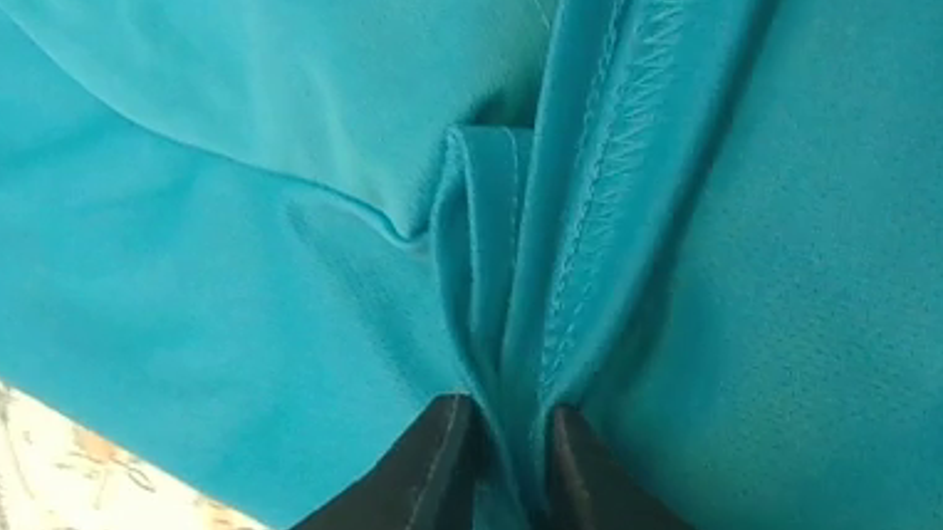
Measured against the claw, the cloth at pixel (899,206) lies right.
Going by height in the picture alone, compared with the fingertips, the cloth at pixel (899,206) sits higher.
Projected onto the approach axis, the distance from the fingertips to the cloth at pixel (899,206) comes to 1 centimeter.
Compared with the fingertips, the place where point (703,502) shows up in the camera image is lower.
